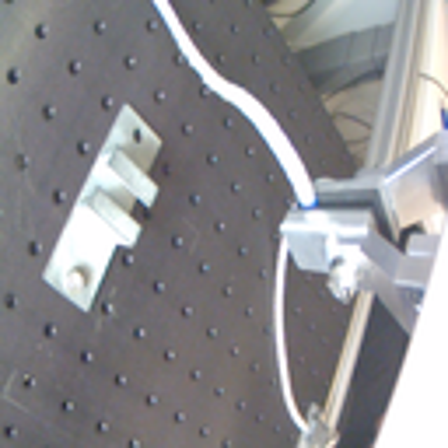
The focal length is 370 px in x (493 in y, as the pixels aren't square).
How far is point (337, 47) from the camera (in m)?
0.779
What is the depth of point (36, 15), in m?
0.174
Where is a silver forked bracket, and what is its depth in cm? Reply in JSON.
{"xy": [99, 218], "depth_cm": 17.5}
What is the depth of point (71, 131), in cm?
18.9
